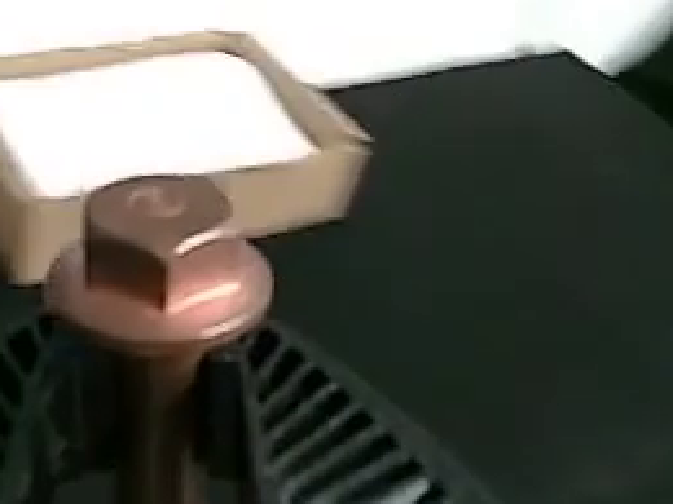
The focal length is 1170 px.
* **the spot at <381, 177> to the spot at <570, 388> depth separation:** 8 cm
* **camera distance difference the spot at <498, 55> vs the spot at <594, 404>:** 23 cm
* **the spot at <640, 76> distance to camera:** 86 cm
